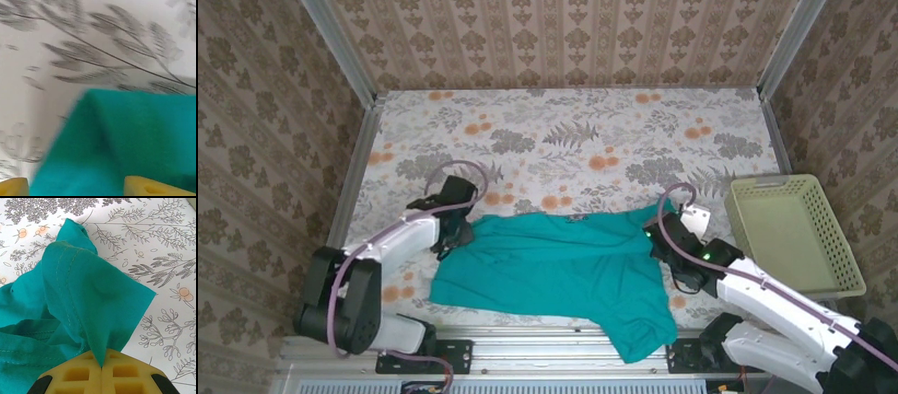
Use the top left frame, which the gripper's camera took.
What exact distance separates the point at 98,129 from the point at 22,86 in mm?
37

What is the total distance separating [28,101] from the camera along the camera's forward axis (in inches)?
4.52

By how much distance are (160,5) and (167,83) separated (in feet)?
0.10

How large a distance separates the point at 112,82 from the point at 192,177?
0.05 m

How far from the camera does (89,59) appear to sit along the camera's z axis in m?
0.11

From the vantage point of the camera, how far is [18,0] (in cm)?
11.0

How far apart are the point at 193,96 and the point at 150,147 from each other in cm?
2.7

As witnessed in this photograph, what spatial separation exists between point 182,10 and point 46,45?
56mm

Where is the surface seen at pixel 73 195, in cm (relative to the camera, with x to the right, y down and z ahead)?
(-1.1, 4.1, 11.6)

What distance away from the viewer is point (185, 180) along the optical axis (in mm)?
113

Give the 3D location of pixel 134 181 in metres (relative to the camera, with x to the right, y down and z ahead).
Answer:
(0.011, 0.026, 0.087)

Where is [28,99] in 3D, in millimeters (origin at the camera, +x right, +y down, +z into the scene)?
(-30, 1, 115)

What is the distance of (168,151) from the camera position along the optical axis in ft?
0.37

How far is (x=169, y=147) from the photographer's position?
112mm

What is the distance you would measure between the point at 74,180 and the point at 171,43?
69 mm

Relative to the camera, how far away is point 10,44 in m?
0.11

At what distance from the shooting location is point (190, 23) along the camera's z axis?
0.363ft

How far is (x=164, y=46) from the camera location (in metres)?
0.11
